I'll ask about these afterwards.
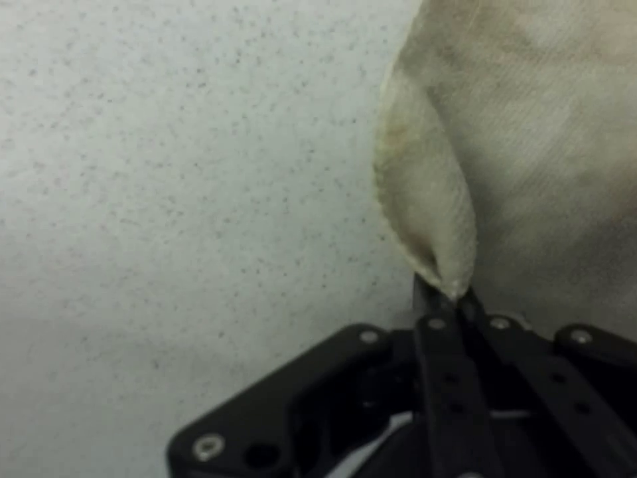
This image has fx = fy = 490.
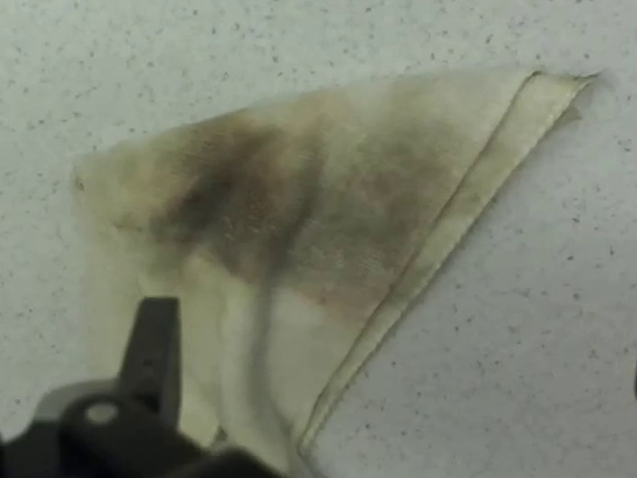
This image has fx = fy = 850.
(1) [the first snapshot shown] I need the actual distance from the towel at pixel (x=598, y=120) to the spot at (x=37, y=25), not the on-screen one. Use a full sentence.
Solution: From the towel at pixel (x=598, y=120) to the spot at (x=37, y=25) it is 20.3 centimetres.
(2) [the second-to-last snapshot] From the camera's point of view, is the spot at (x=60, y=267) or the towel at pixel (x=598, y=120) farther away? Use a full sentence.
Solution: Between the towel at pixel (x=598, y=120) and the spot at (x=60, y=267), the object deeper in the scene is the spot at (x=60, y=267).
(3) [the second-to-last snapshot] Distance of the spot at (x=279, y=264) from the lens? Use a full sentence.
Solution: The camera is separated from the spot at (x=279, y=264) by 21.4 centimetres.
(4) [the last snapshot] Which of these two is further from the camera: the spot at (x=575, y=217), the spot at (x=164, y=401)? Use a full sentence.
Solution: Depth comparison of the spot at (x=575, y=217) and the spot at (x=164, y=401): the farther is the spot at (x=575, y=217).
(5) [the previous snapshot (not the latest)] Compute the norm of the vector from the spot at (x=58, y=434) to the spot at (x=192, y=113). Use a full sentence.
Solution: Between the spot at (x=58, y=434) and the spot at (x=192, y=113), the distance is 22.0 centimetres.
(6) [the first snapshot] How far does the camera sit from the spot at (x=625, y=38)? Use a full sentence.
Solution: The camera depth at the spot at (x=625, y=38) is 14.4 centimetres.
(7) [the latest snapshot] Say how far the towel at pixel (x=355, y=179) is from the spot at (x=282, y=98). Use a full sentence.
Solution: The estimated distance from the spot at (x=282, y=98) to the towel at pixel (x=355, y=179) is 4.4 centimetres.
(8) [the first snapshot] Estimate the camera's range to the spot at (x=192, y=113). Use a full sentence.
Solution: The distance from the camera to the spot at (x=192, y=113) is 19.2 centimetres.
